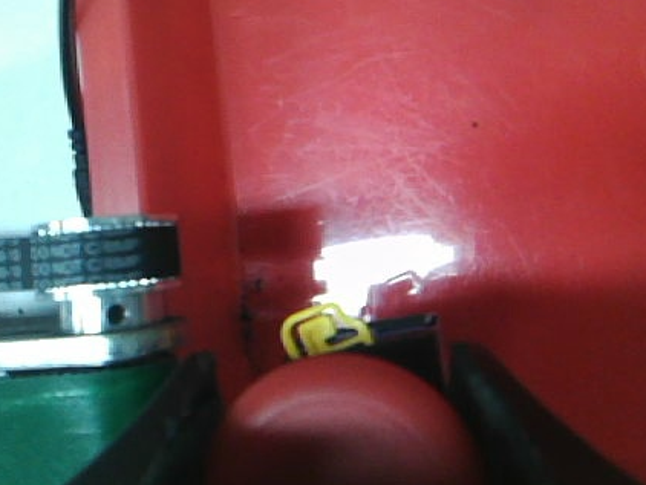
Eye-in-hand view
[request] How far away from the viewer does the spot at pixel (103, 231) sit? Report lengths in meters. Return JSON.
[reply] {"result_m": 0.135}
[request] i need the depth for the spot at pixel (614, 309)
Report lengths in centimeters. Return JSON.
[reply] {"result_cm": 17.8}
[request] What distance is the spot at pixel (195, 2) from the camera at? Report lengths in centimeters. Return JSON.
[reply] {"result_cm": 19.5}
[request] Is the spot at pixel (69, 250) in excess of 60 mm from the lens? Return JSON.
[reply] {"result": true}
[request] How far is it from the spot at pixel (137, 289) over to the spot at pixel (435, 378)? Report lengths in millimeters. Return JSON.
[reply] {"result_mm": 56}
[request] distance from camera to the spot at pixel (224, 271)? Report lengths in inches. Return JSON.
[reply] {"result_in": 7.6}
